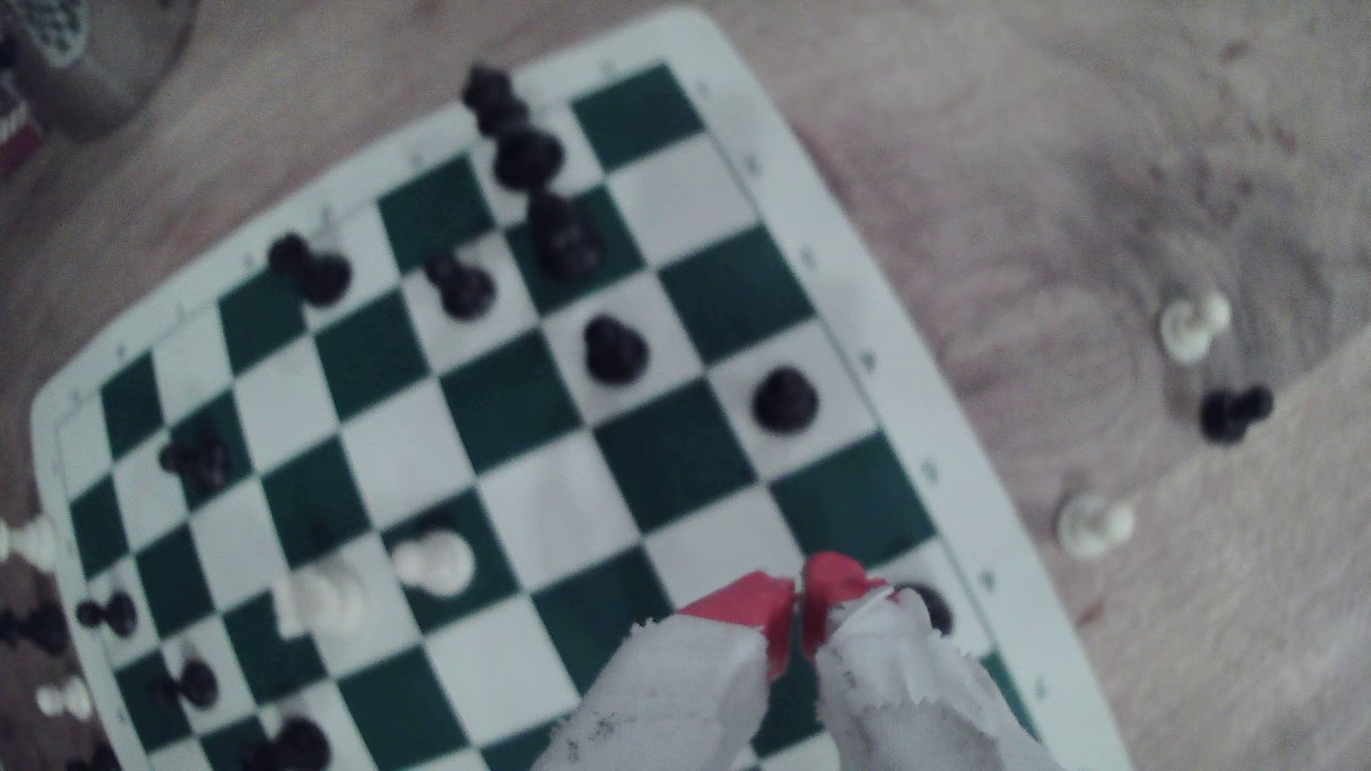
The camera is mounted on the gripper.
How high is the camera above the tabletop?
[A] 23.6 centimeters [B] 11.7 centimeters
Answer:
[A]
